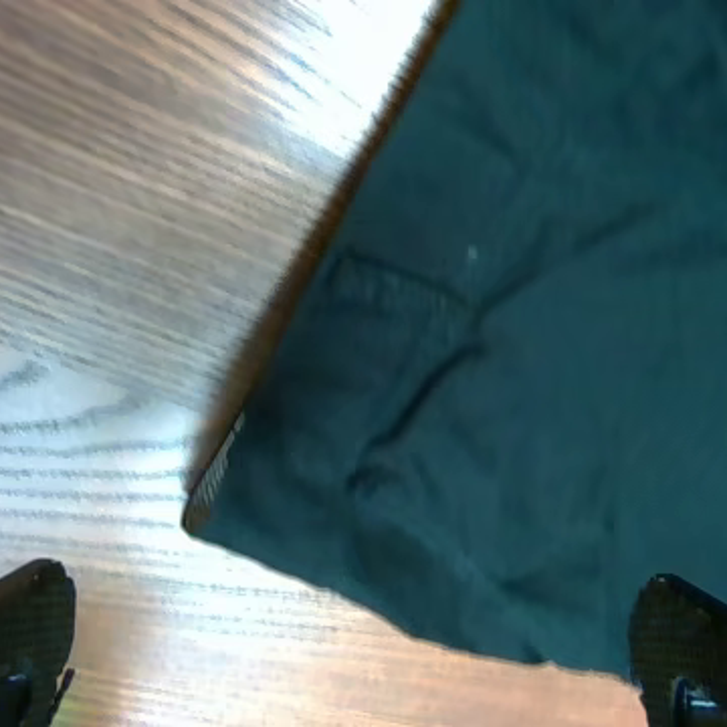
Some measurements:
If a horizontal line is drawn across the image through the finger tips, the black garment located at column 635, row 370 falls above it.
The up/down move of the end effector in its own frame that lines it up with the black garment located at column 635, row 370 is 28 millimetres down.
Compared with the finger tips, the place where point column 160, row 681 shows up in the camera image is lower.
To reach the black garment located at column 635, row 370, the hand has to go right.
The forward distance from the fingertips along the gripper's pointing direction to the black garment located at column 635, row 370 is 131 millimetres.
